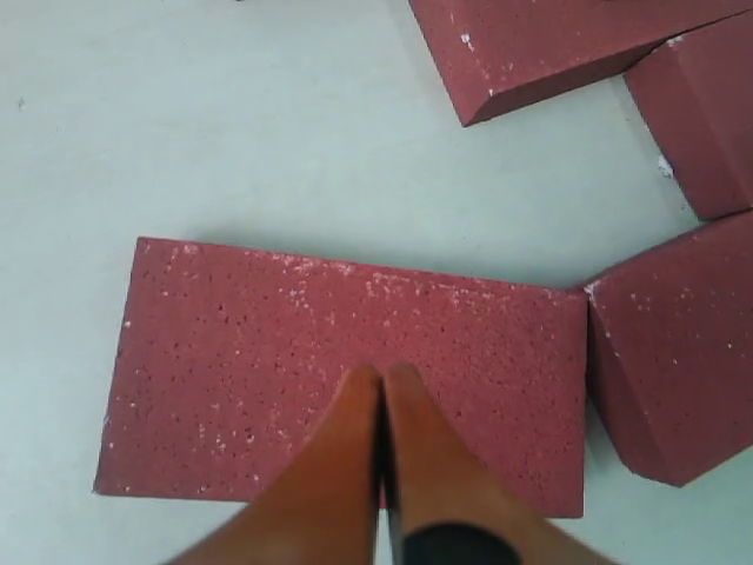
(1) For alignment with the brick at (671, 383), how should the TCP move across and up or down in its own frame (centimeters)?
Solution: Right: 16.0 cm; down: 10.5 cm.
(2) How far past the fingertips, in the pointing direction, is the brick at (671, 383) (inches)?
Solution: 6.9 in.
